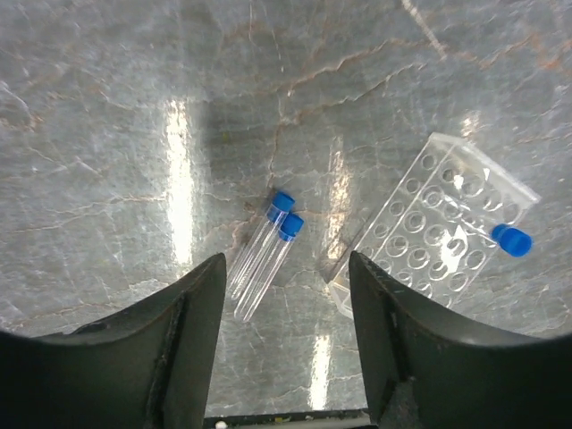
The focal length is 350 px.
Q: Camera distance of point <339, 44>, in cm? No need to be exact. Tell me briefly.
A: The depth is 21 cm.
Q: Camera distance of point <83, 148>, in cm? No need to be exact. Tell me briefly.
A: The depth is 20 cm.
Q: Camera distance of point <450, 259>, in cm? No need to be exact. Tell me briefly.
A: The depth is 27 cm.
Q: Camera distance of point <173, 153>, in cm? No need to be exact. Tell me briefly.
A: The depth is 21 cm.
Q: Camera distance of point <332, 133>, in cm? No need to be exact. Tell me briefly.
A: The depth is 23 cm.
